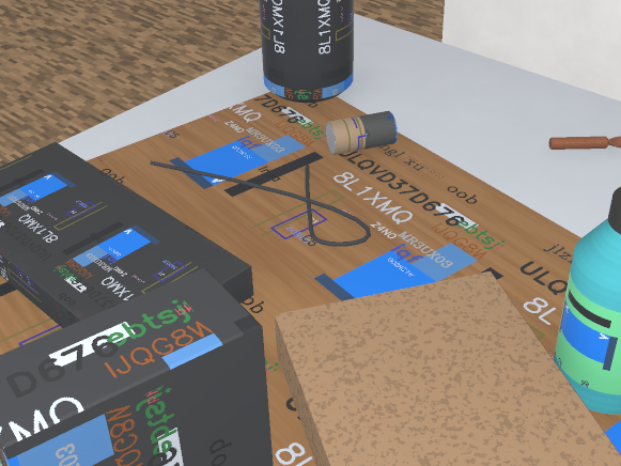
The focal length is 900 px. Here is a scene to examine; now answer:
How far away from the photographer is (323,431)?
17.16 inches

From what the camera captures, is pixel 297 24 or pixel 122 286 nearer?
pixel 122 286

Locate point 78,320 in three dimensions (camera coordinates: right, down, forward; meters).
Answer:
(-0.135, 0.051, 0.520)

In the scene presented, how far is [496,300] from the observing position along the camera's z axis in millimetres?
510

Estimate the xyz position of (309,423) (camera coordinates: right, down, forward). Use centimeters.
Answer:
(-0.1, 9.7, 45.7)

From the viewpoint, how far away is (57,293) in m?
0.536

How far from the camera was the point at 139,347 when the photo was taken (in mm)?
280

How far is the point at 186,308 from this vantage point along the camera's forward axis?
0.295m

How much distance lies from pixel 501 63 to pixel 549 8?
0.214 metres

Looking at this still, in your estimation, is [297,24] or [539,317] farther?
[297,24]

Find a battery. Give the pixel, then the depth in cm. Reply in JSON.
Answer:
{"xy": [361, 133], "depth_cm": 68.9}

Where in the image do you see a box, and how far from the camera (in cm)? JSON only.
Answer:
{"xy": [78, 236], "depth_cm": 58.2}

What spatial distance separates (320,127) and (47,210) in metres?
0.237

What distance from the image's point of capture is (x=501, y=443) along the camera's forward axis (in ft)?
1.404

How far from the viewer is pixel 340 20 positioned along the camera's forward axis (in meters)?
0.733

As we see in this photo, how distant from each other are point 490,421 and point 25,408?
24.9cm

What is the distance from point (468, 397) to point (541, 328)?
0.107 meters

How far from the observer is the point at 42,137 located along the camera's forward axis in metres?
2.062
